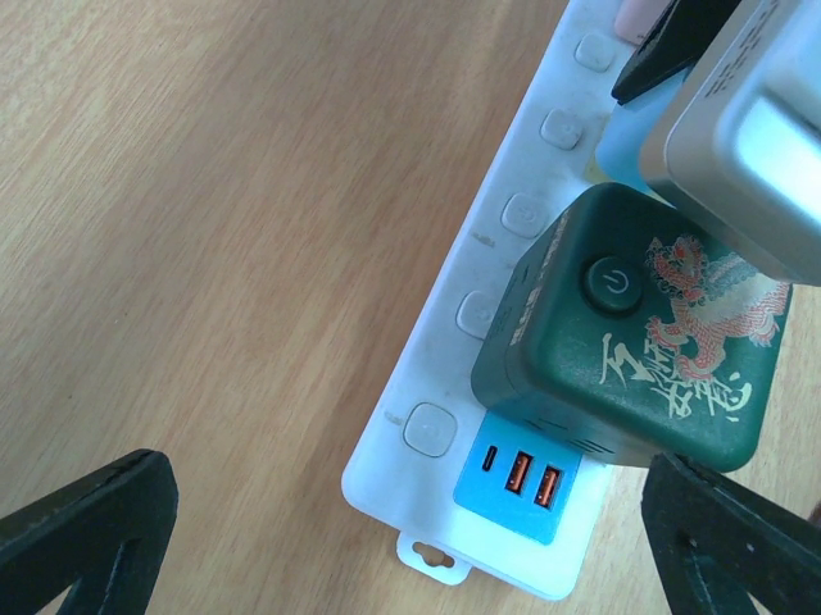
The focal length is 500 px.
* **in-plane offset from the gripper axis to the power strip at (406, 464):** left 0.1 inches / down 1.6 inches
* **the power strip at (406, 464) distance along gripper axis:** 1.9 inches
